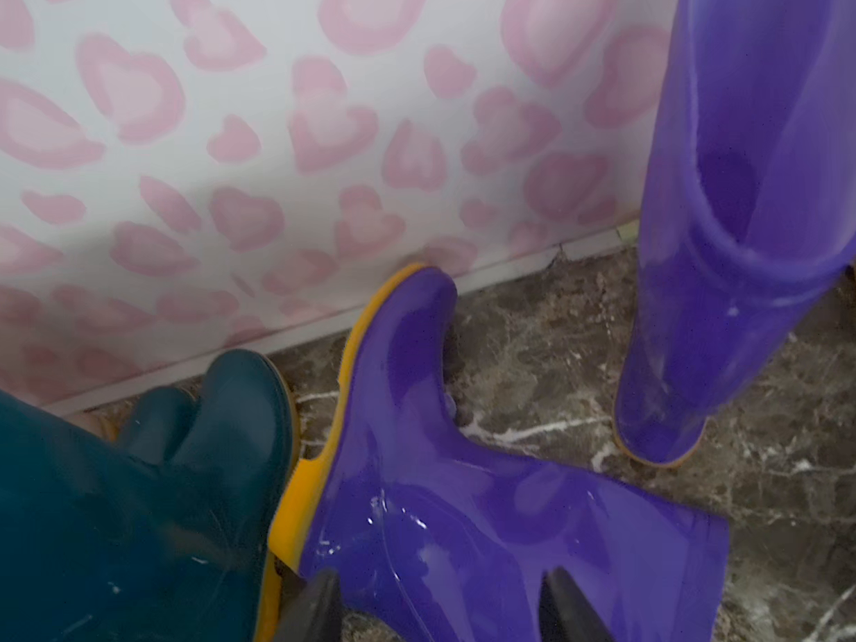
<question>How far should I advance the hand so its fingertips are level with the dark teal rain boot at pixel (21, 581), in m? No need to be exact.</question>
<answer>0.07 metres</answer>
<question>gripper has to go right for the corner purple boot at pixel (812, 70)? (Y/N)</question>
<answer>Y</answer>
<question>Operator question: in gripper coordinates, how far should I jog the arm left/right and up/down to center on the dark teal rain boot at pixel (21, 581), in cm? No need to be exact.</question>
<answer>18 centimetres left, 9 centimetres down</answer>
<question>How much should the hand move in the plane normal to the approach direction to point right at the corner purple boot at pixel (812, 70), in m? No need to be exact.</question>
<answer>0.09 metres right, 0.09 metres up</answer>
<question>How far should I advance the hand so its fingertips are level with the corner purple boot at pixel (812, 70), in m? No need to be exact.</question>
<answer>0.07 metres</answer>
